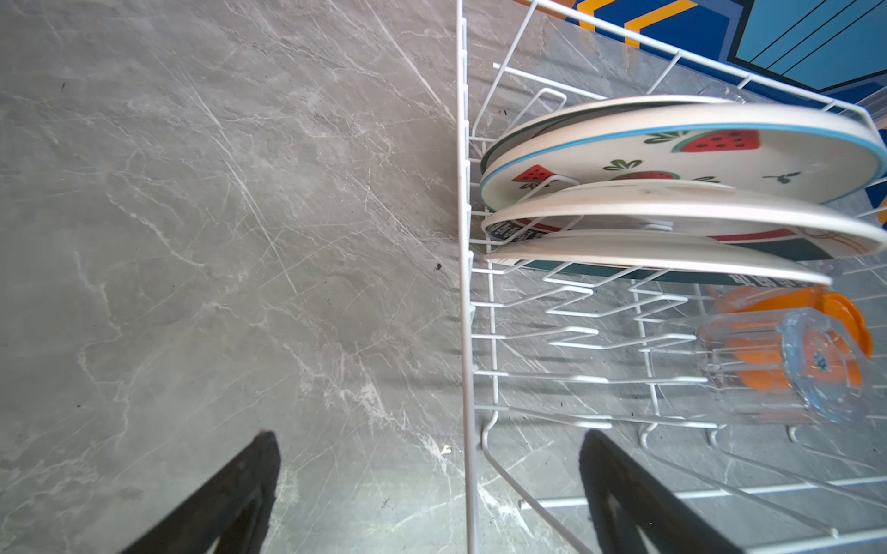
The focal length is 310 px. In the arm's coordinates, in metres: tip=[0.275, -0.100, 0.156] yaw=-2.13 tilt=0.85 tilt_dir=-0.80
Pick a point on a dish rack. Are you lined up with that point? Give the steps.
Dish rack: pixel (509, 318)
Going straight down, the gripper lands at: (376, 419)
Error right in the picture ≈ 0.113 m
Error up in the picture ≈ 0.074 m
Picture right, in the arm's axes = (cos(yaw), sin(yaw)) = (cos(-2.13), sin(-2.13)) = (-0.531, -0.848)
Picture up, in the arm's axes = (-sin(yaw), cos(yaw)) = (0.848, -0.531)
Move = error right * picture right + error up * picture up = 0.113 * (-0.531, -0.848) + 0.074 * (0.848, -0.531) = (0.003, -0.135) m
New position = tip + move = (0.275, -0.100) + (0.003, -0.135) = (0.278, -0.235) m
Distance to move = sqrt(0.003^2 + (-0.135)^2) = 0.135 m
Lined up (within 0.02 m)? 0.135 >= 0.02, so no
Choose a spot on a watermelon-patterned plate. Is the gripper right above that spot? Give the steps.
Watermelon-patterned plate: pixel (645, 208)
Going straight down, the gripper lands at: (376, 419)
Error right in the picture ≈ 0.101 m
Error up in the picture ≈ 0.089 m
Picture right, in the arm's axes = (cos(yaw), sin(yaw)) = (cos(-2.13), sin(-2.13)) = (-0.531, -0.848)
Picture up, in the arm's axes = (-sin(yaw), cos(yaw)) = (0.848, -0.531)
Move = error right * picture right + error up * picture up = 0.101 * (-0.531, -0.848) + 0.089 * (0.848, -0.531) = (0.022, -0.133) m
New position = tip + move = (0.275, -0.100) + (0.022, -0.133) = (0.297, -0.233) m
Distance to move = sqrt(0.022^2 + (-0.133)^2) = 0.135 m
Lined up (within 0.02 m)? 0.135 >= 0.02, so no
